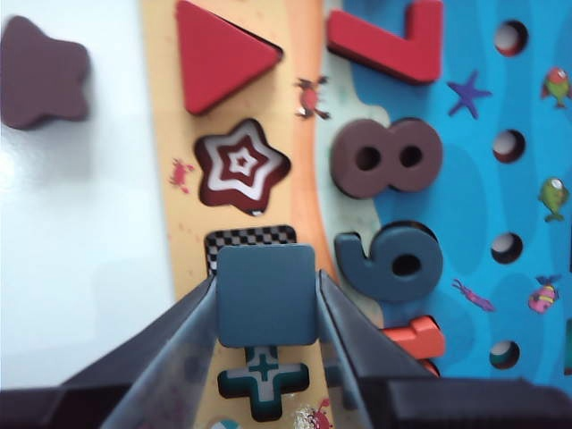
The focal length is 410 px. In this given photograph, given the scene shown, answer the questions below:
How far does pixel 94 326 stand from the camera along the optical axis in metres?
0.16

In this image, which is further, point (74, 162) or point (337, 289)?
point (74, 162)

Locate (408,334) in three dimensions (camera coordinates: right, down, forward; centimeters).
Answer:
(4.6, 4.7, 15.9)

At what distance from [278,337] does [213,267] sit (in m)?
0.05

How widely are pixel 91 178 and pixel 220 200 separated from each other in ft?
0.15

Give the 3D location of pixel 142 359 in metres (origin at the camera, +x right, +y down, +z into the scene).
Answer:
(-0.025, 0.025, 0.069)

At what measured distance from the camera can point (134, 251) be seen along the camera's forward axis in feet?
0.51

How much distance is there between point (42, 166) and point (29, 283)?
1.76 inches

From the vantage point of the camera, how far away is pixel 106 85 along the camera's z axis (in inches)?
5.65

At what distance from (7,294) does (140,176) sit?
68 mm

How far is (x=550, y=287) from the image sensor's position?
6.37 inches

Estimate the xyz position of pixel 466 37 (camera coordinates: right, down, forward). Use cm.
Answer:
(6.1, -6.1, 14.2)

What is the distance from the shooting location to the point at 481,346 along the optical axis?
167mm

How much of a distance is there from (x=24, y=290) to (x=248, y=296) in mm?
98

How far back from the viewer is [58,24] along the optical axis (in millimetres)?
139

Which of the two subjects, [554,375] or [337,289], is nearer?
[337,289]

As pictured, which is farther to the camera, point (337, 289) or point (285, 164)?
point (285, 164)

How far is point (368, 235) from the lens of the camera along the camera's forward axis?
0.16 metres

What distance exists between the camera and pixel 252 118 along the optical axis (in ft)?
0.48

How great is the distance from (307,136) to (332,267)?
2.01 inches

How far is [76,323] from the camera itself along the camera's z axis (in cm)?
15.7
